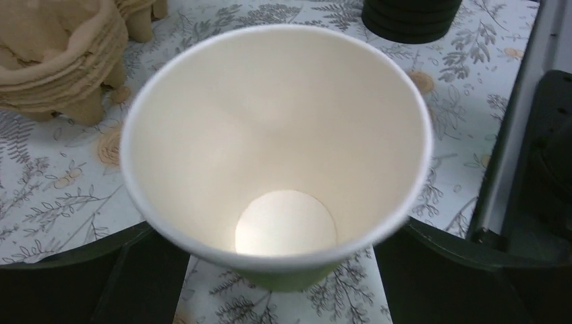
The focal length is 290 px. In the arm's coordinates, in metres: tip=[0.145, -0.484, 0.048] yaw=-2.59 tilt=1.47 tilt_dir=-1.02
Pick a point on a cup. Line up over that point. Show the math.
Cup: at (280, 109)
Where the gripper would land: (283, 211)
Error right in the image: about -0.001 m
Error up in the image: about 0.024 m
Image right, in the arm's axes = (cos(yaw), sin(yaw)) = (cos(-2.59), sin(-2.59)) = (-0.852, -0.524)
Image up, in the arm's axes = (-sin(yaw), cos(yaw)) = (0.524, -0.852)
Move = error right * image right + error up * image up = -0.001 * (-0.852, -0.524) + 0.024 * (0.524, -0.852) = (0.013, -0.020) m
Goal = tip + move = (0.145, -0.484) + (0.013, -0.020) = (0.158, -0.504) m
Distance to move = sqrt(0.013^2 + (-0.020)^2) = 0.024 m
Lined up before the move (within 0.02 m)? 0.024 >= 0.02, so no
